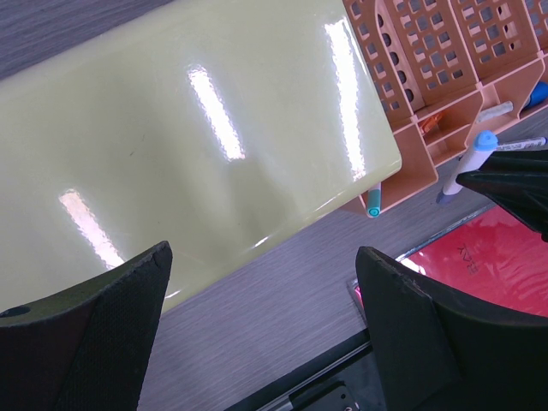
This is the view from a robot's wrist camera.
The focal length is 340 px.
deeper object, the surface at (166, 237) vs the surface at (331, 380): surface at (331, 380)
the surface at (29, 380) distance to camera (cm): 6
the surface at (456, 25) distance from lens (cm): 32
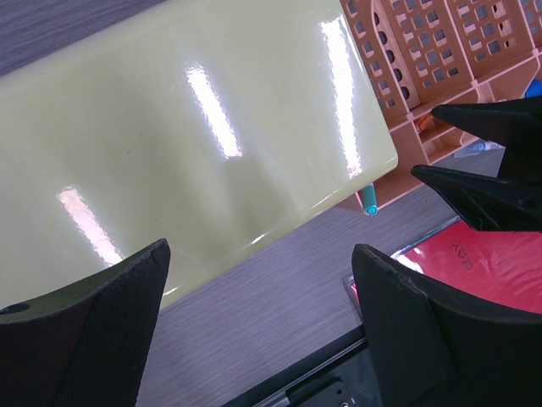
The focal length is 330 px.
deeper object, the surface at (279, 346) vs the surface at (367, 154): surface at (279, 346)
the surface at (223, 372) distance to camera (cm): 39
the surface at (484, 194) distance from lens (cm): 24
